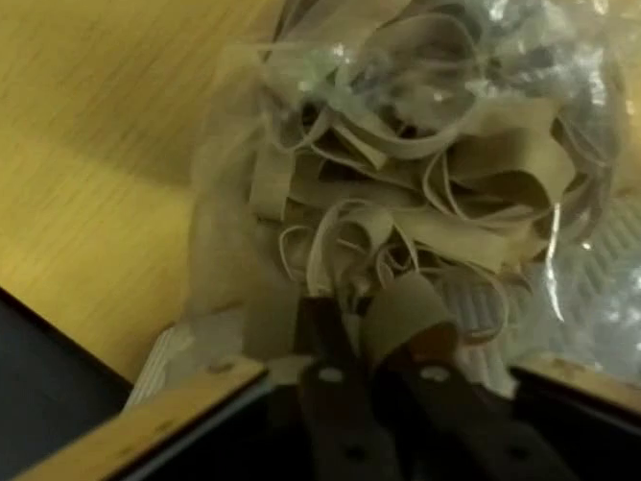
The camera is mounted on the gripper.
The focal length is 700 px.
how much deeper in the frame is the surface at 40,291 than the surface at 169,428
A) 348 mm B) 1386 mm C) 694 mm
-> A
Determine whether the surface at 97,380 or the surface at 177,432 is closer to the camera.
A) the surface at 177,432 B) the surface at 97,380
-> A
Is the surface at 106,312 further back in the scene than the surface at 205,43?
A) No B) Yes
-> B
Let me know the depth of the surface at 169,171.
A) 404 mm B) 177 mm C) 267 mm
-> A
